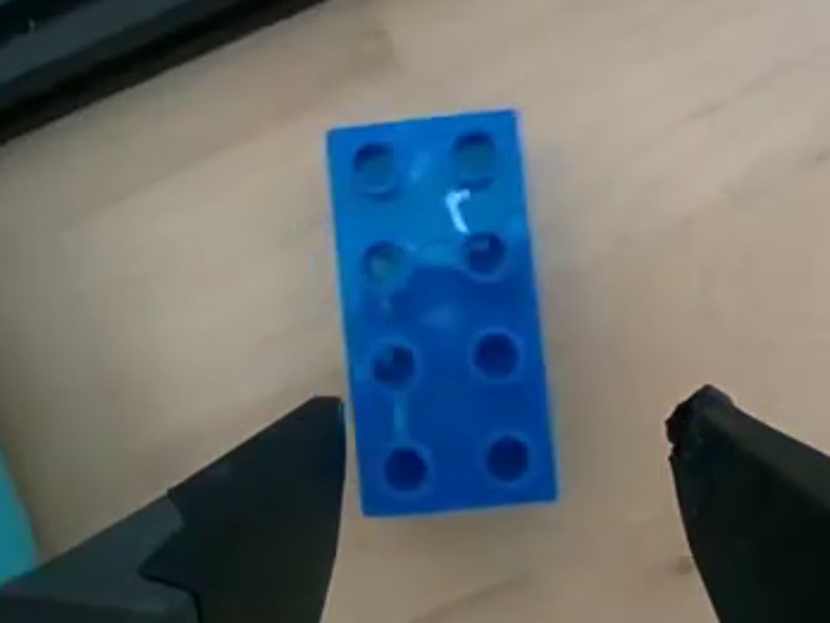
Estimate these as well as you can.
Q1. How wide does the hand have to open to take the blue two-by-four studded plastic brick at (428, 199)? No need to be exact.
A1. Approx. 0.03 m.

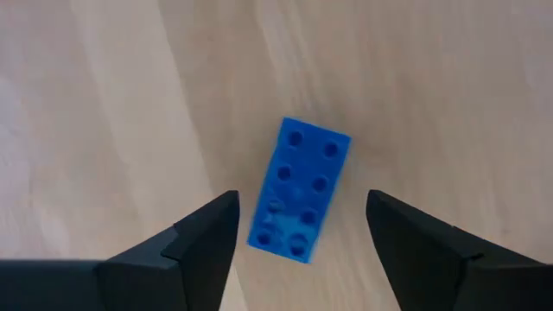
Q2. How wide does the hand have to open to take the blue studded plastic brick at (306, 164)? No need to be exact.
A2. Approx. 0.03 m.

